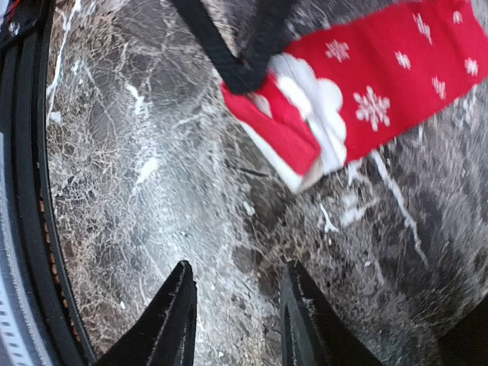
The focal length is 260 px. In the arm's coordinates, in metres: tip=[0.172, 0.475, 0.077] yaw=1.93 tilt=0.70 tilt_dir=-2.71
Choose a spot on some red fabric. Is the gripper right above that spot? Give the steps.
Red fabric: pixel (447, 53)
Going straight down, the gripper lands at: (247, 246)
Offset right in the picture ≈ 0.147 m
Offset up in the picture ≈ 0.127 m
Picture right, in the arm's axes = (cos(yaw), sin(yaw)) = (cos(1.93), sin(1.93)) = (-0.352, 0.936)
Picture up, in the arm's axes = (-sin(yaw), cos(yaw)) = (-0.936, -0.352)
Move = offset right * picture right + offset up * picture up = 0.147 * (-0.352, 0.936) + 0.127 * (-0.936, -0.352) = (-0.171, 0.093) m
New position = tip + move = (0.172, 0.475) + (-0.171, 0.093) = (0.001, 0.568) m
Length of the move = sqrt((-0.171)^2 + 0.093^2) = 0.195 m
Lined up (within 0.02 m)? 0.195 >= 0.02, so no
